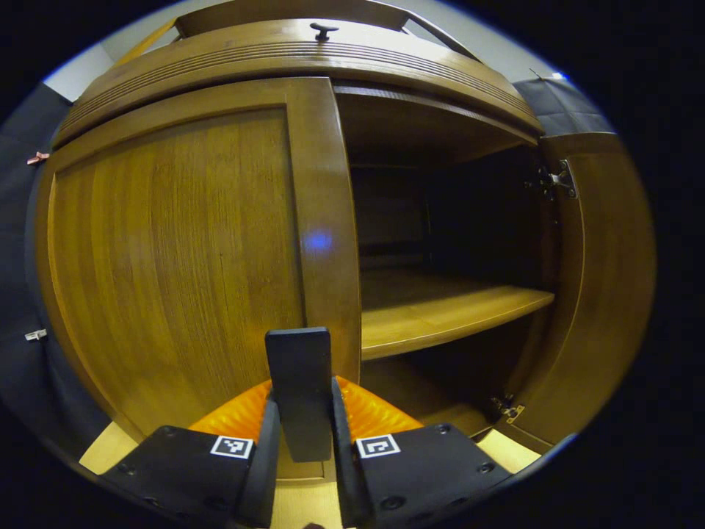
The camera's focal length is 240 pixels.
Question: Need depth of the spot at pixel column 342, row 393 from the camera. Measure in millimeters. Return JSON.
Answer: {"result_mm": 111}

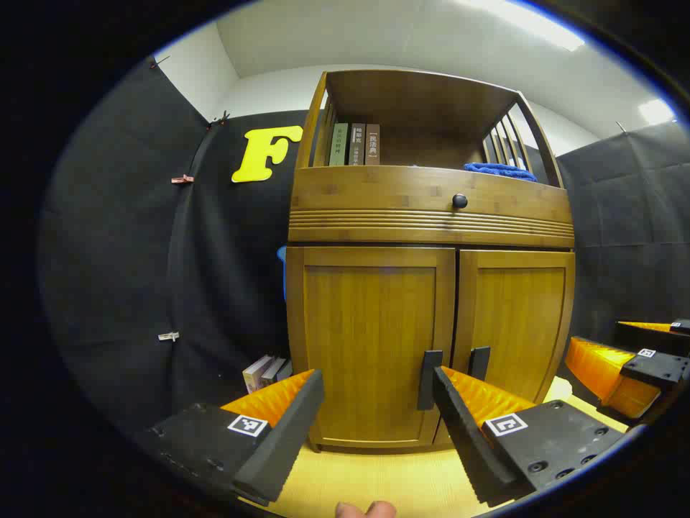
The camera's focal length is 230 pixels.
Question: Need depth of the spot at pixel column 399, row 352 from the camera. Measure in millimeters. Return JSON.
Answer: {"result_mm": 346}

